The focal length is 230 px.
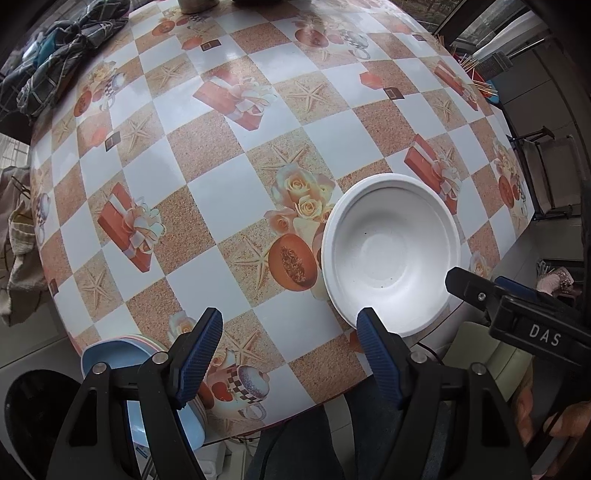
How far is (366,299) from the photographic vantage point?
189mm

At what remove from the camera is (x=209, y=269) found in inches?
7.45

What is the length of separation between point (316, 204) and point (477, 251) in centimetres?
22.1

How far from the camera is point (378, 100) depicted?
0.705ft

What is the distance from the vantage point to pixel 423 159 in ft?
0.717

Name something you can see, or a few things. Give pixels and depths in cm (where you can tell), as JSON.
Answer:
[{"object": "patterned table", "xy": [228, 192], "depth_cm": 19.3}, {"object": "checked cloth", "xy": [59, 65]}]

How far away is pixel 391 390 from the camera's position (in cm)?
6.4

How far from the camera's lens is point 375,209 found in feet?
0.613

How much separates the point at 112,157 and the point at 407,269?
32.8cm

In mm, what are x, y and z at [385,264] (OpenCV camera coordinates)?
(84, 22, 201)

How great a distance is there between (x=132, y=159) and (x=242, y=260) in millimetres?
160

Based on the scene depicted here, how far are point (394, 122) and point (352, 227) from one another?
0.139m

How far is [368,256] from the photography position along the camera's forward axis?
200mm

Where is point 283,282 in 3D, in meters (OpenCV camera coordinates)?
(-0.011, 0.037, 0.197)

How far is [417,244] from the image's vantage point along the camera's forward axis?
19.5cm
